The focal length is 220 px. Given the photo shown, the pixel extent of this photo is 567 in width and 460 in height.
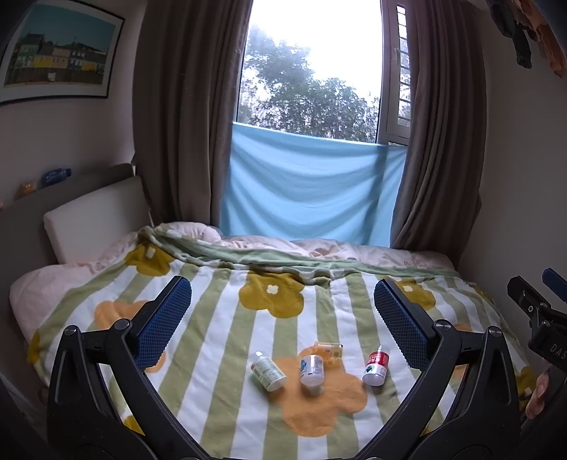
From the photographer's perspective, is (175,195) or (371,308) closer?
(371,308)

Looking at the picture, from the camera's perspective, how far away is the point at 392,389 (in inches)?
15.93

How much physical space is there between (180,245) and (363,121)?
1.193m

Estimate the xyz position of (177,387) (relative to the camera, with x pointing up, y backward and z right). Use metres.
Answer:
(-0.436, -0.379, -0.272)

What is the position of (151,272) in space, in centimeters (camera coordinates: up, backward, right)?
(-21.6, -71.7, -51.6)

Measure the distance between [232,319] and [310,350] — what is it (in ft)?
0.879

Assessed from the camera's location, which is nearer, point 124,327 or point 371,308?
point 124,327

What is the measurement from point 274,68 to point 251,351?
1.372 m

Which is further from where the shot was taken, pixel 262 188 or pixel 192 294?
pixel 262 188

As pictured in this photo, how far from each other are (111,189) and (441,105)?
1763mm

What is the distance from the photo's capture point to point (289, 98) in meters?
1.136

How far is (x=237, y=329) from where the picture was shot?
60.8 centimetres

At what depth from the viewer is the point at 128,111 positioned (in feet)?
3.245

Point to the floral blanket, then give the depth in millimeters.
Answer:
(220, 318), 633 millimeters

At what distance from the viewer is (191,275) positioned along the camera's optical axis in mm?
787

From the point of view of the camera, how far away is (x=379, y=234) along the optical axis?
1.355 m

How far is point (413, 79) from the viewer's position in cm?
87.8

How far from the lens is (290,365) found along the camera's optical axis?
508 millimetres
